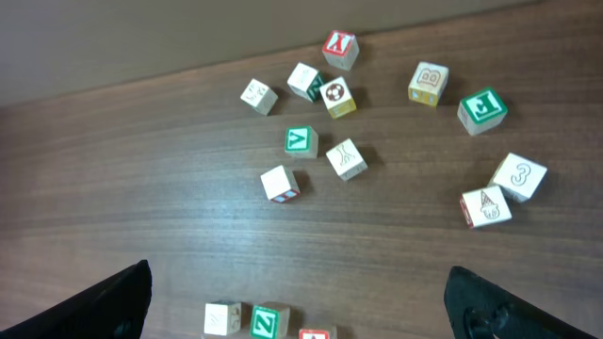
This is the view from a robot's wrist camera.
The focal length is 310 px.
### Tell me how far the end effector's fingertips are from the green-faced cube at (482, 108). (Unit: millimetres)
Approx. 269mm

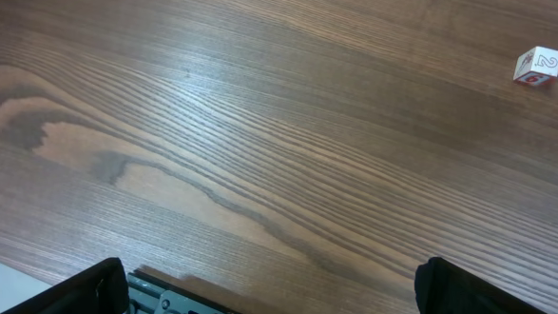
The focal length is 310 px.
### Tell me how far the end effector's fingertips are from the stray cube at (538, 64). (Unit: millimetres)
Approx. 413mm

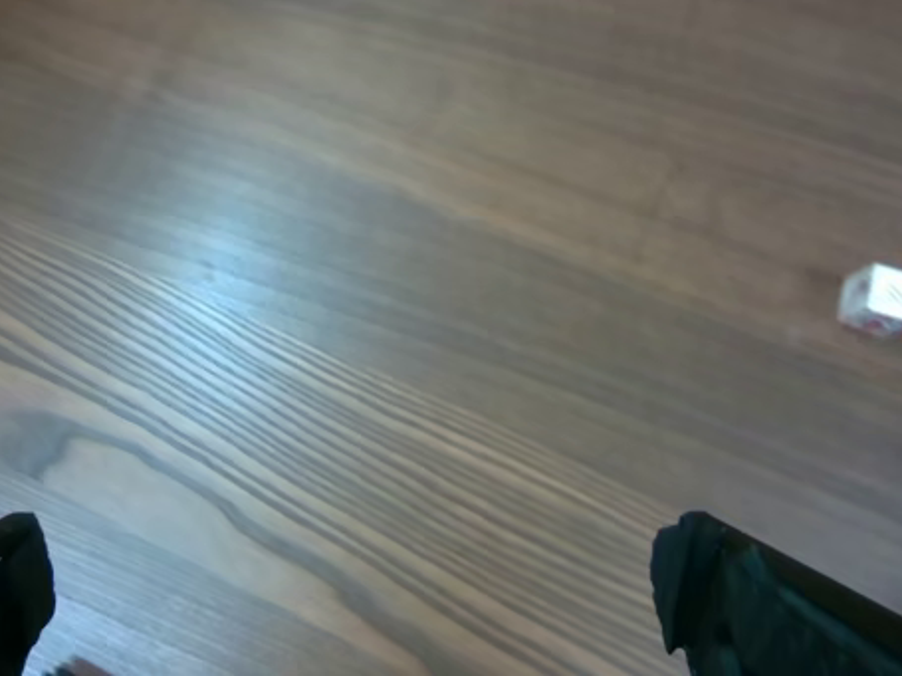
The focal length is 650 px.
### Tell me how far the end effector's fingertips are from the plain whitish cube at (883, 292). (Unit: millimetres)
Approx. 419mm

